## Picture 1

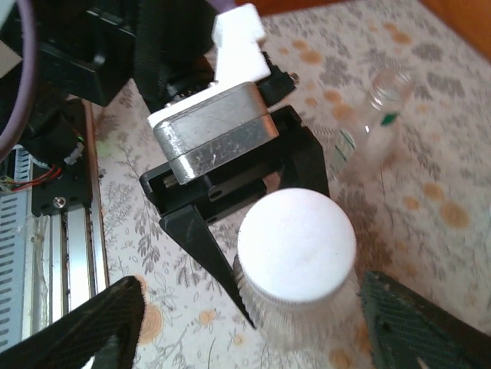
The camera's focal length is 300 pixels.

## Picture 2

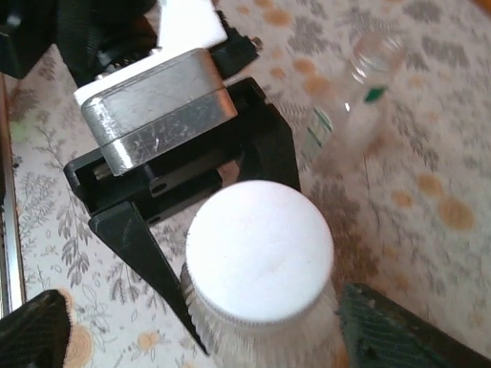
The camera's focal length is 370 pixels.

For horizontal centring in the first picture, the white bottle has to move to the left.
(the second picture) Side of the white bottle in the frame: right.
